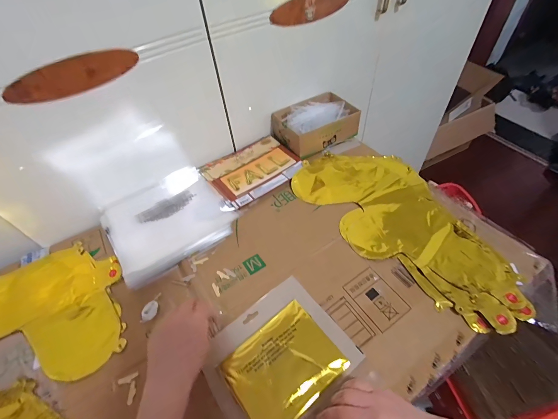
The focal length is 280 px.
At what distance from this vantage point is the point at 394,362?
40.7cm

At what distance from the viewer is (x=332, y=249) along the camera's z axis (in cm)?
52.4

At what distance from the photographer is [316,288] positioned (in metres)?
0.477

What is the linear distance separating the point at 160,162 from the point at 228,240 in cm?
25.2

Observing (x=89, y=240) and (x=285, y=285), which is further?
(x=89, y=240)

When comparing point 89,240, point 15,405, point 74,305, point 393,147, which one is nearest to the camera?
point 15,405

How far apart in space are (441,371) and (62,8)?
923 millimetres

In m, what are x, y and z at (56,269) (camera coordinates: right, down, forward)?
(-0.424, 0.115, 0.540)

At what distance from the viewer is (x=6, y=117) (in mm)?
457

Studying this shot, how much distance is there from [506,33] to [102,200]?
2831 millimetres

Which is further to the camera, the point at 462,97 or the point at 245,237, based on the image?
the point at 462,97

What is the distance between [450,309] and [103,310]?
567 mm

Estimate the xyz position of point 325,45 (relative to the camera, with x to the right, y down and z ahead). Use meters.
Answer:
(0.128, -0.450, 0.776)

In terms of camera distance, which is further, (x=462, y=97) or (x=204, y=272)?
(x=462, y=97)

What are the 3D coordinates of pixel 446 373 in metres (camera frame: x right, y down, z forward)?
(0.237, 0.232, 0.401)

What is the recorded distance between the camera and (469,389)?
59.0 cm

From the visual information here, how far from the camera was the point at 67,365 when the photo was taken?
1.376ft

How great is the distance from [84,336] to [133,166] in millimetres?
340

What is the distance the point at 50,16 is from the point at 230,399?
0.761m

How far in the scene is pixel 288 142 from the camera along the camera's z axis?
0.704m

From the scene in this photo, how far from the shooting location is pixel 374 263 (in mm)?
503

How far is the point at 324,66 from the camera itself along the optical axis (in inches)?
32.09

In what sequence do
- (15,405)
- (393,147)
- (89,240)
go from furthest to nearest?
1. (393,147)
2. (89,240)
3. (15,405)
